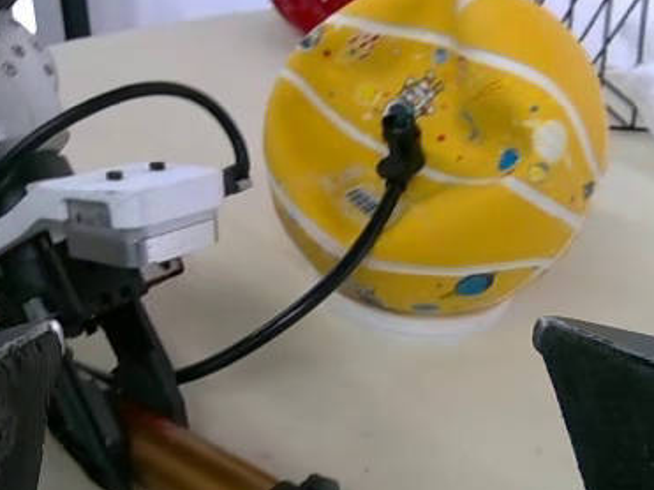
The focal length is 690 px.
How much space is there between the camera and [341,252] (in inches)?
13.75

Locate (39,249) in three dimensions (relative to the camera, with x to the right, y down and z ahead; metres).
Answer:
(-0.106, 0.001, 0.245)

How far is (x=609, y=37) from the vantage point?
768mm

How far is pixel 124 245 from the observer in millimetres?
224

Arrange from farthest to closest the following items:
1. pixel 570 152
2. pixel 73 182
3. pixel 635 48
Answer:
pixel 635 48 > pixel 570 152 > pixel 73 182

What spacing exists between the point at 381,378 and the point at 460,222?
3.24 inches

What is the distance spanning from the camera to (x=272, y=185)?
364 millimetres

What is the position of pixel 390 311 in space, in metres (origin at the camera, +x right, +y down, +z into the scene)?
(0.032, 0.034, 0.363)

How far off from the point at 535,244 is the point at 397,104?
0.337 ft

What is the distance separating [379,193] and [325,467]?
5.30 inches

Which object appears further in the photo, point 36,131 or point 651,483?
point 36,131

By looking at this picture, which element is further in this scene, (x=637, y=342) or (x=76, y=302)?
(x=76, y=302)

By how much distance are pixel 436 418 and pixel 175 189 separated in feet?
0.539

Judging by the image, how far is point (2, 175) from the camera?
9.85 inches

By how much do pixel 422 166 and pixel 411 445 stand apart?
0.130 metres

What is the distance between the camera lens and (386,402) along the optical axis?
32.2 cm

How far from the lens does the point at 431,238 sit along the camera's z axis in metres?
0.323

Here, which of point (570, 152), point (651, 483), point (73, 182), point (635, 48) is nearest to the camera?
point (651, 483)

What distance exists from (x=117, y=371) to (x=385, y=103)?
0.196 meters

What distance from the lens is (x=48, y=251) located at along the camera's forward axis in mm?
246

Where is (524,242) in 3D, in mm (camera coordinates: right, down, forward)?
(87, -1, 324)

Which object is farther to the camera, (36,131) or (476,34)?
(476,34)

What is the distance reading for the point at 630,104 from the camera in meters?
0.682
